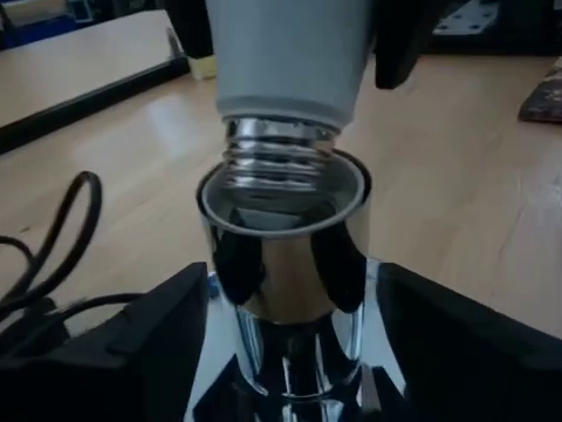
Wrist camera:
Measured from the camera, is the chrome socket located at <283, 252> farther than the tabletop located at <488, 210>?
no
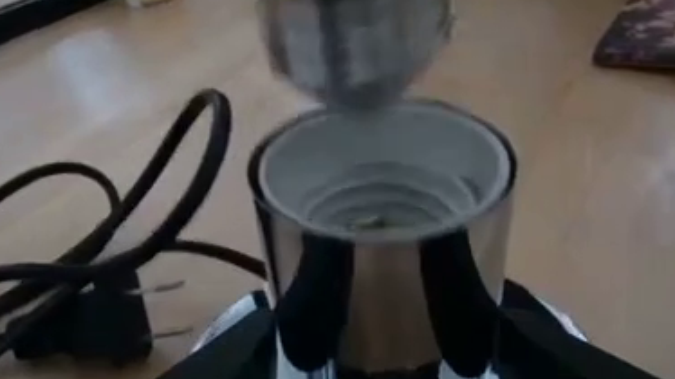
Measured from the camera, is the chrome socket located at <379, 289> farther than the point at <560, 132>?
no
